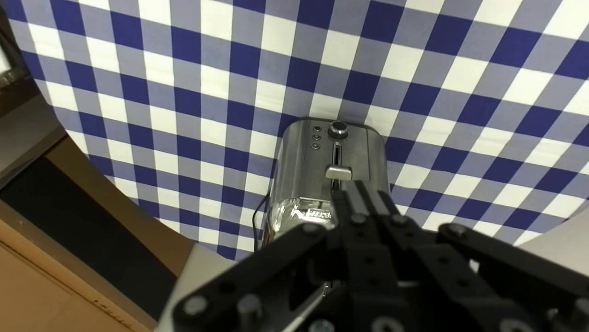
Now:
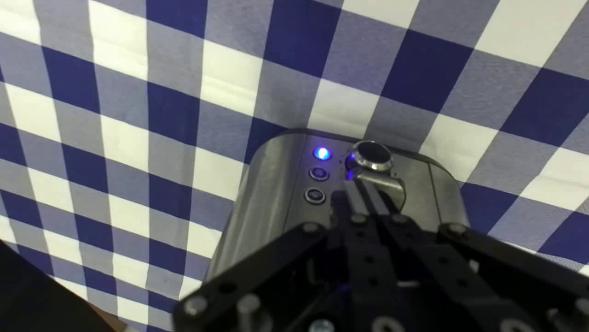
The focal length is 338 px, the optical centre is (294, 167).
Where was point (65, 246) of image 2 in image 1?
[169, 196]
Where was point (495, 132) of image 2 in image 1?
[397, 111]
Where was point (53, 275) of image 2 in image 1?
[158, 217]
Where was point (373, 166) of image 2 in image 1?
[339, 131]
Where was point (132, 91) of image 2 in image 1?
[219, 105]
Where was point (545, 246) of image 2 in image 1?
[434, 166]
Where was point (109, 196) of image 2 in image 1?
[201, 162]
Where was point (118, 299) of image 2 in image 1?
[199, 228]
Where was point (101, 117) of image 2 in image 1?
[201, 119]
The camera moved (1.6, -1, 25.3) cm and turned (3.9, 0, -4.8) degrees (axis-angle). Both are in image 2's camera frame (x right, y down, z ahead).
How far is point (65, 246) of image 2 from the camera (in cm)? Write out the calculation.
Same point in image 1: (169, 196)
Lens distortion: small
Corrected for the turn = (169, 196) rotated by (-3.9, 0, 4.8) degrees = (165, 209)
Disparity in x = 165 − 65 = 100 px
Pixels from centre = 165 − 294 = -129 px
Depth = (focal length × move right − pixels from centre × move ahead) ÷ disparity = (338 × 1.6 − (-129) × 25.3) ÷ 100 = (540.8 − (-3263.7)) ÷ 100 = 3804.5 ÷ 100 = 38.0 cm
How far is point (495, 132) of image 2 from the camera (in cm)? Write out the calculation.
Same point in image 1: (397, 111)
Lens distortion: small
Corrected for the turn = (397, 111) rotated by (-3.9, 0, 4.8) degrees = (400, 143)
Disparity in x = 400 − 495 = -95 px
Pixels from centre = 400 − 294 = 106 px
Depth = (focal length × move right − pixels from centre × move ahead) ÷ disparity = (338 × 1.6 − 106 × 25.3) ÷ (-95) = (540.8 − 2681.8) ÷ (-95) = -2141 ÷ (-95) = 22.5 cm
